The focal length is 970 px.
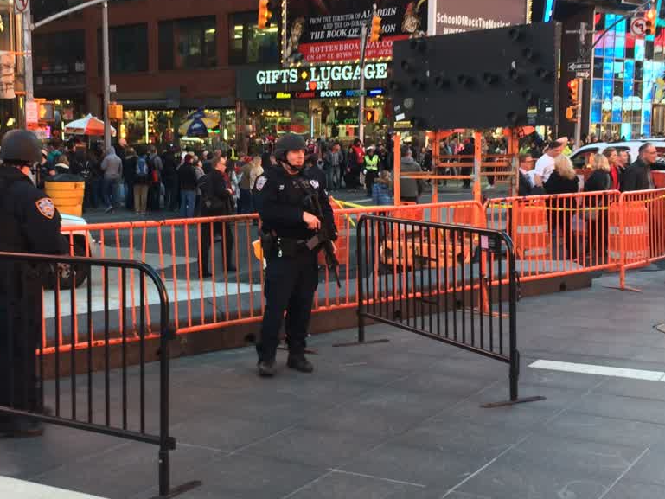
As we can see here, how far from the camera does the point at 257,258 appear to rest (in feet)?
33.7

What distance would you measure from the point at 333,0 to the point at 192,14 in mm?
9741

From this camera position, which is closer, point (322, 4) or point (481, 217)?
point (481, 217)

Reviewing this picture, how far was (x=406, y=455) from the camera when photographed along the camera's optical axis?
230 inches

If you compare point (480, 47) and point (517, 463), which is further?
point (480, 47)

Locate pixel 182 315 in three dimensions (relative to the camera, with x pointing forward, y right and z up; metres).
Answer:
(8.67, -1.35, -0.59)

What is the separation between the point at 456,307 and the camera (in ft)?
28.8

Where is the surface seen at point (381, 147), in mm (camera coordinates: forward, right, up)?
(34755, 1724, 3618)

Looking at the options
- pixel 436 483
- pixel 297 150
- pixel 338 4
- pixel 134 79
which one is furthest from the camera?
pixel 134 79

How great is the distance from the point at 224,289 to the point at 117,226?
143 centimetres

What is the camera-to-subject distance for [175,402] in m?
6.96

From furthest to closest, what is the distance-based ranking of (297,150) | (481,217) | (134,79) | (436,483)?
(134,79) → (481,217) → (297,150) → (436,483)

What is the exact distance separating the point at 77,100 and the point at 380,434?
56122 millimetres

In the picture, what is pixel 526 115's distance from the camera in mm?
11995

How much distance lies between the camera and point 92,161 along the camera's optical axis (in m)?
29.8

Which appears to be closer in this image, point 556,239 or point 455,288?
point 455,288

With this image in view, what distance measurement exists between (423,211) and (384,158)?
2275 cm

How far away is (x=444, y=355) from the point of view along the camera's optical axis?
8.70 meters

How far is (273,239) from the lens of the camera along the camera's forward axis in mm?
7770

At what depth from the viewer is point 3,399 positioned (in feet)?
19.5

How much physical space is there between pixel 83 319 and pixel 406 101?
659 centimetres

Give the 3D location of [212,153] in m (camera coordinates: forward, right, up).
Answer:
(21.51, -2.68, 2.14)

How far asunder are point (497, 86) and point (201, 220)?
5.28m
